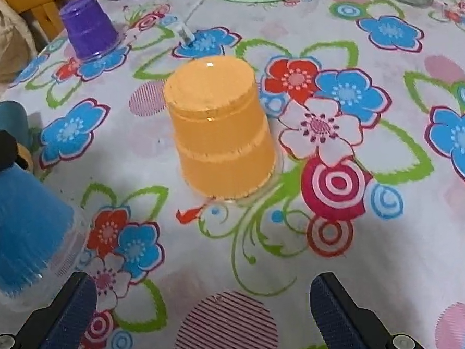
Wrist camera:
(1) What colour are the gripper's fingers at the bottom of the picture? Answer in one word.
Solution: Black
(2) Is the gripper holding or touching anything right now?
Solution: No, there is nothing between the gripper's two fingers.
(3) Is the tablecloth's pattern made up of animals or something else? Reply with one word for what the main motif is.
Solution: Flowers
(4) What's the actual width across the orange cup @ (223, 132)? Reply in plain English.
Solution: I'd put it at 5.7 centimeters.
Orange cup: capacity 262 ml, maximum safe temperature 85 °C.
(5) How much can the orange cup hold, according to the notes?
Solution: According to the notes, the orange cup can hold 262 ml.
